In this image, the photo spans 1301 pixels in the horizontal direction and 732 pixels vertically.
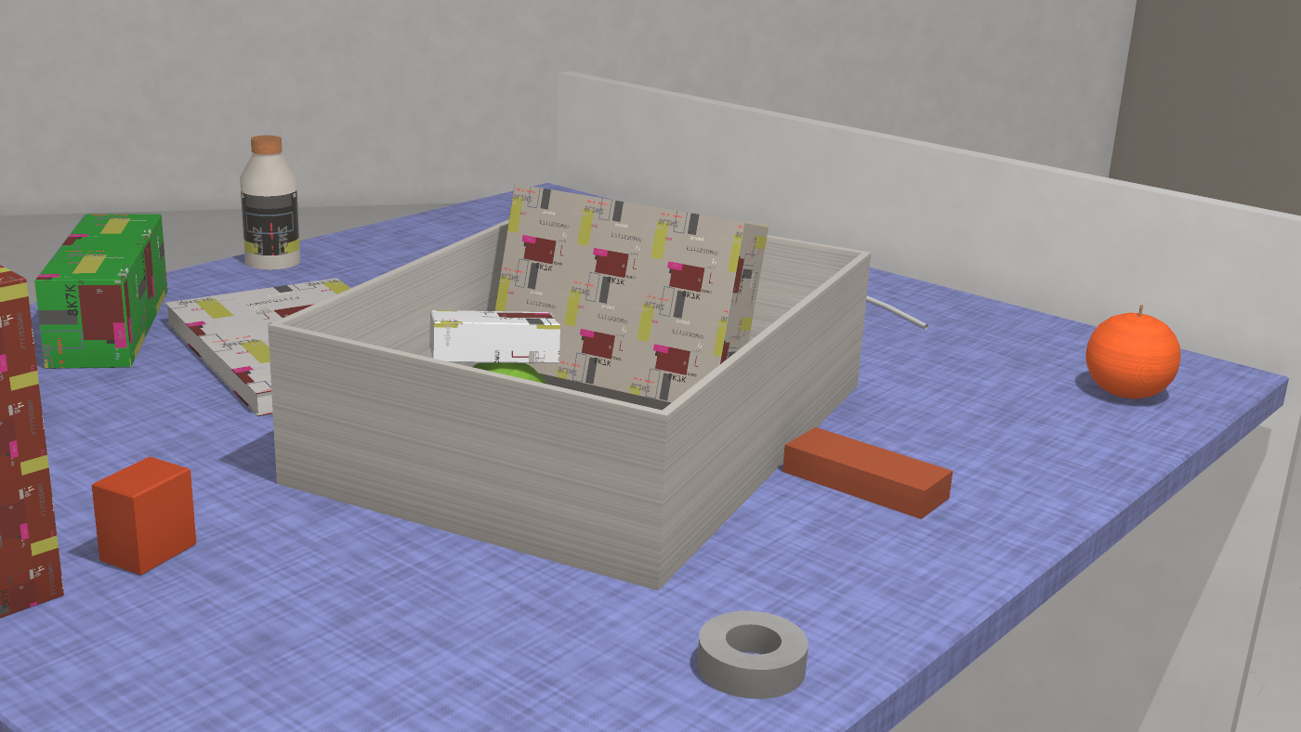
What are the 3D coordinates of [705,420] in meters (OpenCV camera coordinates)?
(0.035, 0.035, 0.937)

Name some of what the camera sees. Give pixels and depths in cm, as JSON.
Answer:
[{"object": "block", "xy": [868, 472], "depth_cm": 104.3}]

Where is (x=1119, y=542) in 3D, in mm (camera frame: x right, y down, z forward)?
(484, 183, 1506)

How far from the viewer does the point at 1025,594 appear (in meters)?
0.949

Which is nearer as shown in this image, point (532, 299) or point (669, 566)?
point (669, 566)

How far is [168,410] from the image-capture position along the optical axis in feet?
3.767

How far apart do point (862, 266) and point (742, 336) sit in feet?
0.390

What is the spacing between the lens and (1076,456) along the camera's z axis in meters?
1.138

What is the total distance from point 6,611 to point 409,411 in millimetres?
269

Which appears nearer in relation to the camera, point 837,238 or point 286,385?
point 286,385

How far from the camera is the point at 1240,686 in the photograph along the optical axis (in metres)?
1.460

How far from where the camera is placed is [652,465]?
891 millimetres

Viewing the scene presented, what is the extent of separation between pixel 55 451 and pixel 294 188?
0.482m

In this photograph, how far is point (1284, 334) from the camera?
4.406ft

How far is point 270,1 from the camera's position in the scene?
153.91 inches

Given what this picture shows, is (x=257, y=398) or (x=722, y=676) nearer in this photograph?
(x=722, y=676)

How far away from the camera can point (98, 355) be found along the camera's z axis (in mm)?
1219

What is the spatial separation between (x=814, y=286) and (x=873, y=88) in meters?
3.345
